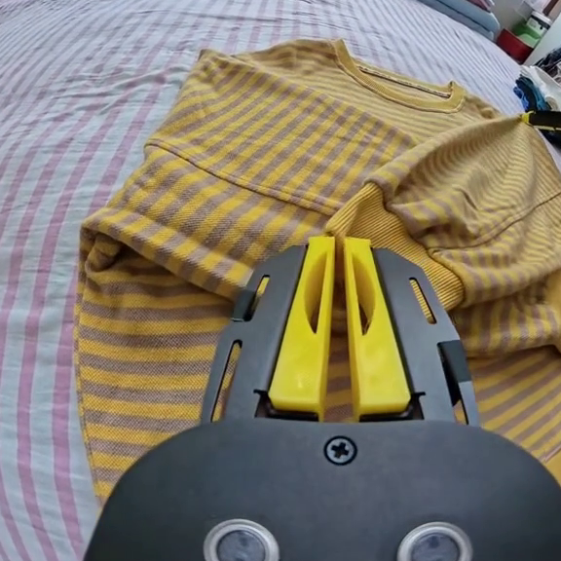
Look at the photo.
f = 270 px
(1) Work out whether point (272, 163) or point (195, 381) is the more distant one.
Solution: point (272, 163)
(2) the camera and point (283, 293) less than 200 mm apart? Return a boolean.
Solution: true
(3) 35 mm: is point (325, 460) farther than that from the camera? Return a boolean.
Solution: true
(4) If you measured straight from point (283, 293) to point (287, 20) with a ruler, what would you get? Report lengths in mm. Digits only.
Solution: 593
